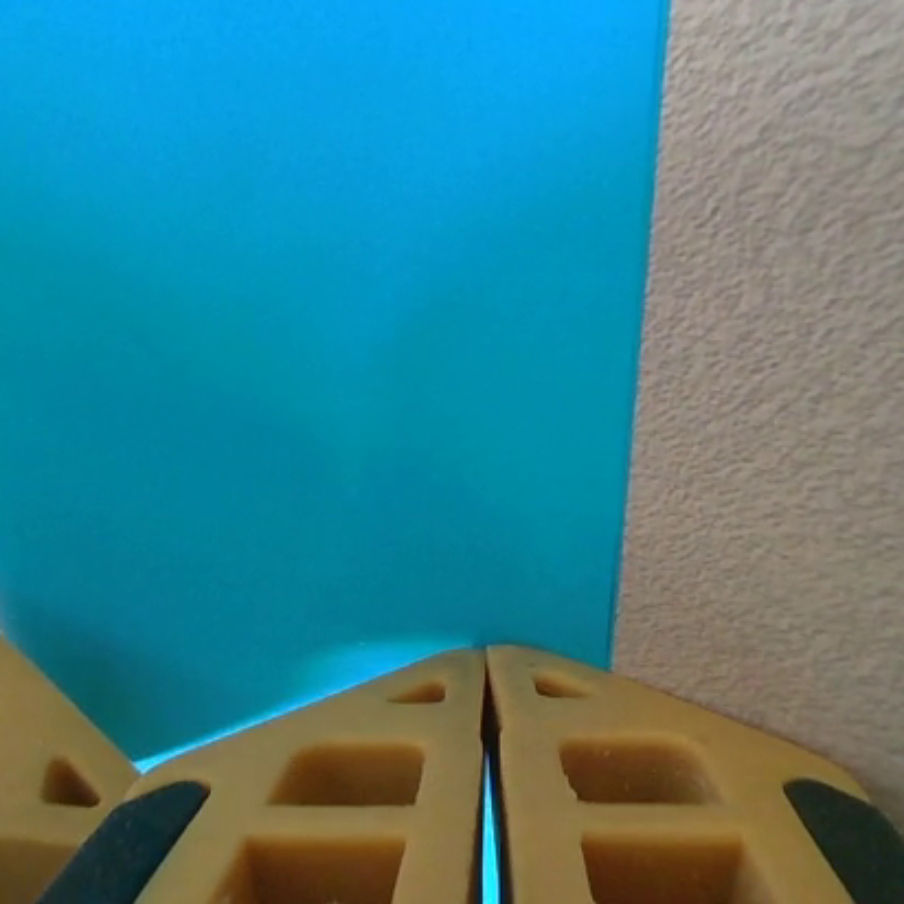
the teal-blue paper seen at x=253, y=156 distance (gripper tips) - 6 centimeters
